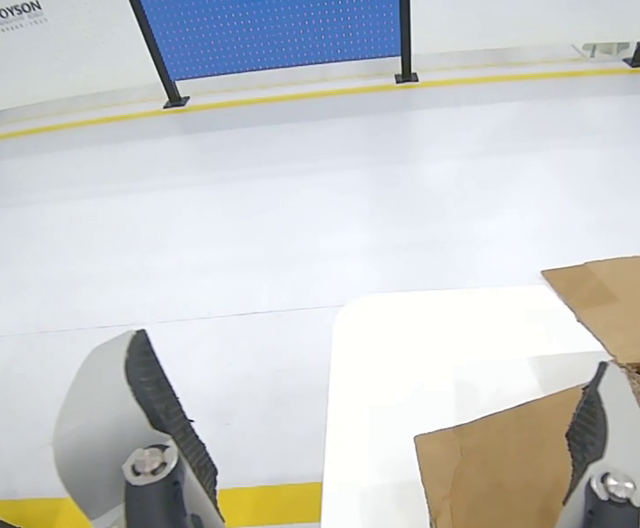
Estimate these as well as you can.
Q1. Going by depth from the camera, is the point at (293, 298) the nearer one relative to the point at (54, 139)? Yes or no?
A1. Yes

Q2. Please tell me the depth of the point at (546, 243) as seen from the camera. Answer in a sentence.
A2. The camera is separated from the point at (546, 243) by 1.50 m.

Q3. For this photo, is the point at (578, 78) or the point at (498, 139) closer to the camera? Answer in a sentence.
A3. Of the point at (578, 78) and the point at (498, 139), nearest the camera position is the point at (498, 139).

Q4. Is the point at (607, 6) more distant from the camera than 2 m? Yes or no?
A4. Yes

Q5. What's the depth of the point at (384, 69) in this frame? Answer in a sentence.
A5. Along the camera's viewing axis, the point at (384, 69) is 2.79 m out.

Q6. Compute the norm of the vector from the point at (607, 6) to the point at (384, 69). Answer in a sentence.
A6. From the point at (607, 6) to the point at (384, 69) it is 1.33 m.

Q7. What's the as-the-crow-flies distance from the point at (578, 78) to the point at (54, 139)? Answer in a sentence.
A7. distance from the point at (578, 78) to the point at (54, 139) is roughly 3.08 m

